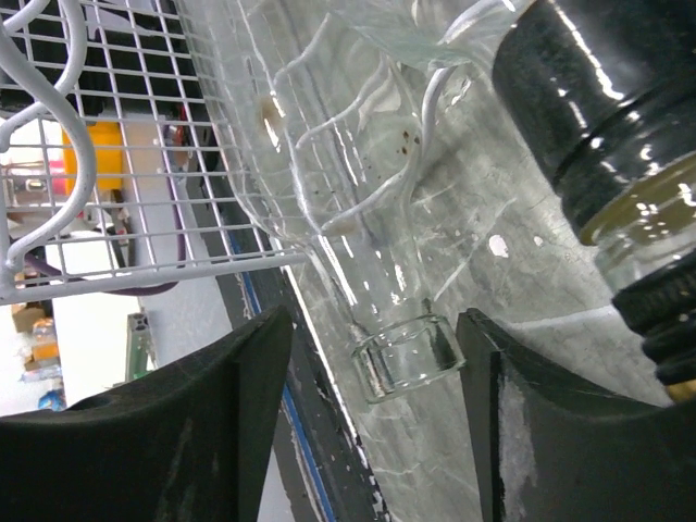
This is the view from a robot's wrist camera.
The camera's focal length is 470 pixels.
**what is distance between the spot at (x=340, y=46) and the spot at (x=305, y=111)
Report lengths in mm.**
38

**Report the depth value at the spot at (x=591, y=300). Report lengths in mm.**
121

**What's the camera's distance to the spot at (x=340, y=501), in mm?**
259

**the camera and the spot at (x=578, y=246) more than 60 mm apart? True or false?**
True

